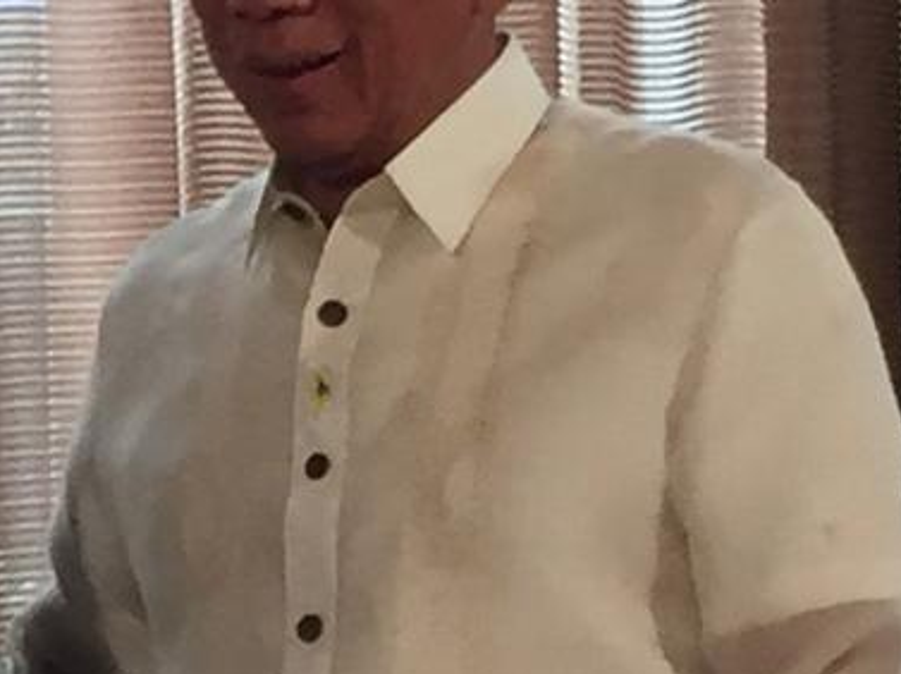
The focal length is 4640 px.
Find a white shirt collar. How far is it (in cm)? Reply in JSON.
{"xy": [462, 149], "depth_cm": 277.7}
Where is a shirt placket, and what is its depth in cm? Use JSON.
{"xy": [319, 622], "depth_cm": 273.9}
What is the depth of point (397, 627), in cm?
272.6
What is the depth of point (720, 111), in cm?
355.4
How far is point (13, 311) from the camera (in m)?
3.347
